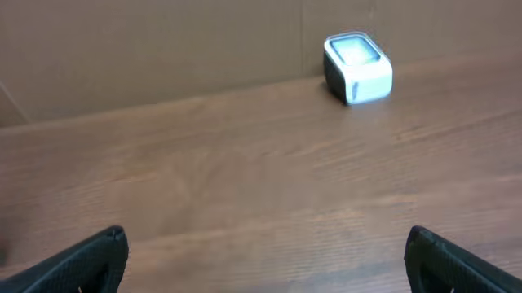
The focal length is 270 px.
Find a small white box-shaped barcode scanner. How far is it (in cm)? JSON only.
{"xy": [356, 62], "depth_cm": 45.8}
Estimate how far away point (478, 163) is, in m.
0.320
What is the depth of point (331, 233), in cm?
26.5
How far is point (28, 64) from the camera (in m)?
0.552
